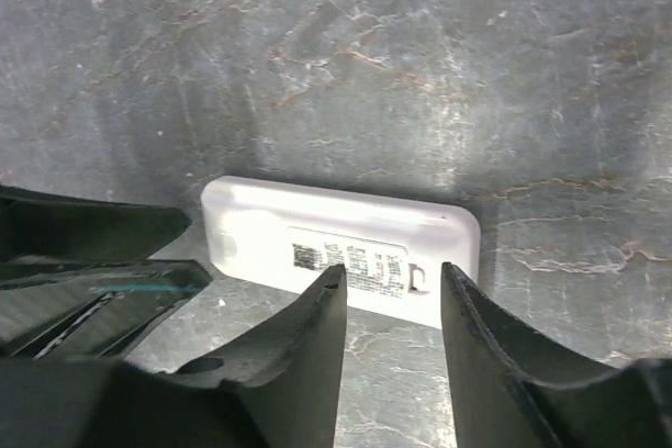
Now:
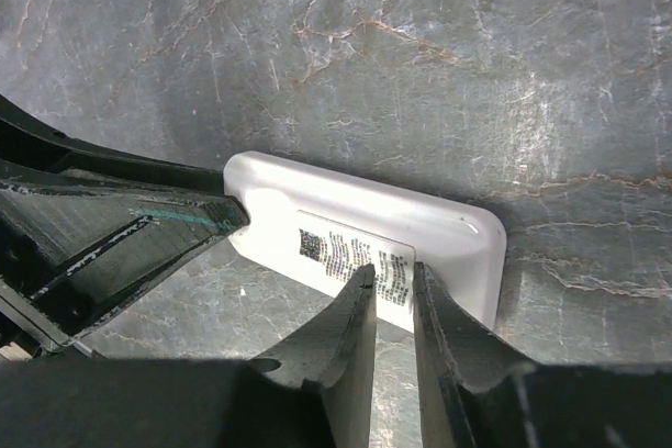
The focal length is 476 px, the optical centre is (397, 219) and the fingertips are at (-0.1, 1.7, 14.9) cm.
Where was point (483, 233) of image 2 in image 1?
[464, 229]
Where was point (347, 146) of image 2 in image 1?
[328, 162]
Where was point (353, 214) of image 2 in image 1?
[344, 224]
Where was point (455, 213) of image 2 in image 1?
[438, 214]
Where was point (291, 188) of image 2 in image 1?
[277, 207]
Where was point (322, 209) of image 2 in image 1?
[313, 223]
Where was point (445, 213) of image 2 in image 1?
[429, 215]
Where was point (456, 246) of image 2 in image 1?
[442, 242]
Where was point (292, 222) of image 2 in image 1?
[284, 238]
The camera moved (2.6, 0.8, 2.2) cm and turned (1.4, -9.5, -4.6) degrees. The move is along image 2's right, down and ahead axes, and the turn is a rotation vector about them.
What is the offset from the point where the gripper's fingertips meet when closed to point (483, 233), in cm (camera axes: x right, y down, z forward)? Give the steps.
In image 1: (464, 229)
Lens distortion: small
Without the rotation = (464, 229) rotated by (-1.4, 9.5, 4.6) degrees = (546, 250)
Shift in x = 546 - 483 = 63 px
Pixels from centre = 546 - 397 = 149 px
Depth = (focal length * move right - pixels from centre * move ahead) / shift = (476 * 2.6 - 149 * 2.2) / 63 = (1237.6 - 327.8) / 63 = 909.8 / 63 = 14.4 cm
Right of the camera = (x - centre x) * depth / focal length = (483 - 397) * 14.4 / 476 = 2.6 cm
Down from the camera = (y - centre y) * depth / focal length = (233 - 219) * 14.4 / 476 = 0.4 cm
Offset = (right, down, depth) - fingertips = (2.6, 0.4, 14.4) - (-0.1, 1.7, 14.9) = (2.7, -1.3, -0.5) cm
Would the fingertips close on that exact spot? maybe
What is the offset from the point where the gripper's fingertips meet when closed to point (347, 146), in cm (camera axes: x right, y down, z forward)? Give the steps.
In image 1: (328, 162)
Lens distortion: small
Without the rotation = (328, 162) rotated by (-1.4, 9.5, 4.6) degrees = (412, 172)
Shift in x = 412 - 347 = 65 px
Pixels from centre = 412 - 397 = 15 px
Depth = (focal length * move right - pixels from centre * move ahead) / shift = (476 * 2.6 - 15 * 2.2) / 65 = (1237.6 - 33) / 65 = 1204.6 / 65 = 18.5 cm
Right of the camera = (x - centre x) * depth / focal length = (347 - 397) * 18.5 / 476 = -1.9 cm
Down from the camera = (y - centre y) * depth / focal length = (146 - 219) * 18.5 / 476 = -2.8 cm
Offset = (right, down, depth) - fingertips = (-1.9, -2.8, 18.5) - (-0.1, 1.7, 14.9) = (-1.8, -4.5, 3.6) cm
Would the fingertips close on that exact spot? no
